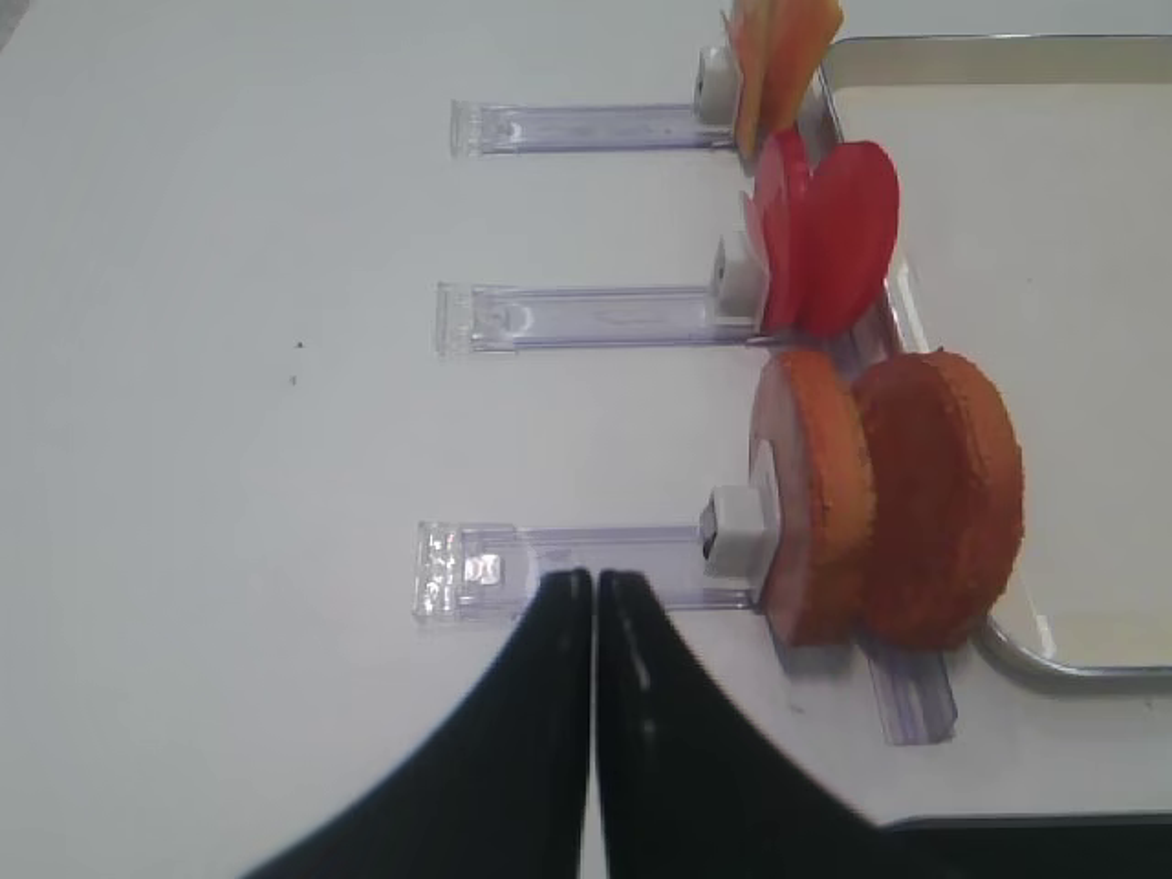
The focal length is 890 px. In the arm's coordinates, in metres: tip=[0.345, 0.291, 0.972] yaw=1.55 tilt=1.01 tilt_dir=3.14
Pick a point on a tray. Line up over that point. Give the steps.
Tray: at (1026, 645)
Where the gripper would land: (612, 870)
Gap right in the image ≈ 0.153 m
Gap up in the image ≈ 0.072 m
Image right, in the arm's axes = (cos(yaw), sin(yaw)) = (cos(1.55), sin(1.55)) = (0.021, 1.000)
Image up, in the arm's axes = (-sin(yaw), cos(yaw)) = (-1.000, 0.021)
Move = gap right × image right + gap up × image up = 0.153 × (0.021, 1.000) + 0.072 × (-1.000, 0.021) = (-0.069, 0.155) m
New position = tip + move = (0.345, 0.291) + (-0.069, 0.155) = (0.276, 0.446) m
Distance to move = √((-0.069)² + 0.155²) = 0.170 m
Lined up already (within 0.02 m)? 0.170 ≥ 0.02, so no
